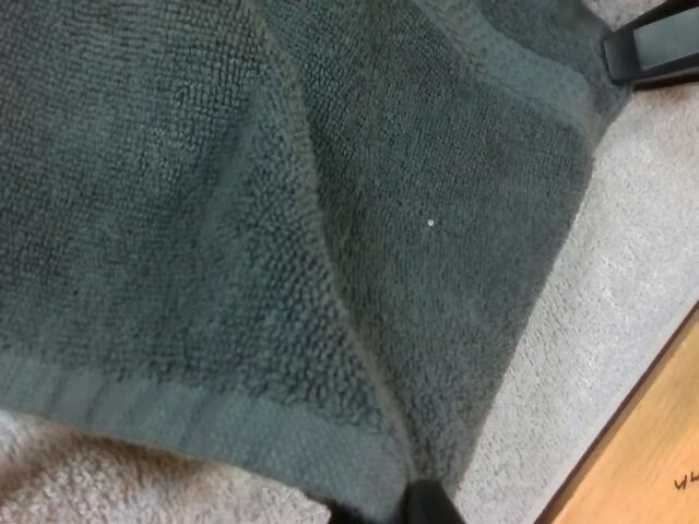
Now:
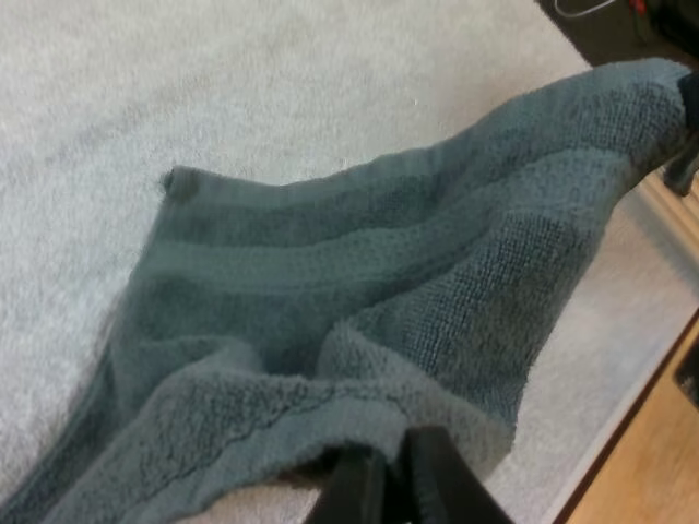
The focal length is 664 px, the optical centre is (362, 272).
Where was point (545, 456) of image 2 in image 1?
[637, 252]
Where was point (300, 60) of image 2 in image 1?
out of view
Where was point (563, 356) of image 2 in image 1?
[673, 131]
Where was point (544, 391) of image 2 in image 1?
[648, 172]
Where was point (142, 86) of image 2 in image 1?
out of view
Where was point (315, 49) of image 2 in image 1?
out of view
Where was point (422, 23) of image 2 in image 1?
out of view
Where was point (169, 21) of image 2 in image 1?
out of view
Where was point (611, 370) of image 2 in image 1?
out of view
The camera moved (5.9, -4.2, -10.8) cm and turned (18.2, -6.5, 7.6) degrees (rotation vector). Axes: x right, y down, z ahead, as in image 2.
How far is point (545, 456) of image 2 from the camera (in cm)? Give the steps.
Same point in image 1: (637, 252)
Lens distortion: small
Corrected for the turn = (637, 252) rotated by (-18.2, 6.5, -7.6) degrees = (751, 427)
Parallax in x = 751 - 545 = 206 px
Pixels from centre = 751 - 362 = 389 px
Depth = (focal length × move right - pixels from centre × move ahead) / parallax = (664 × 5.9 - 389 × (-10.8)) / 206 = (3917.6 - (-4201.2)) / 206 = 8118.8 / 206 = 39.4 cm
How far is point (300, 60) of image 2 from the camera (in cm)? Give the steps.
Same point in image 1: out of view, so can't triangulate
Depth by eye ≈ 43.2 cm
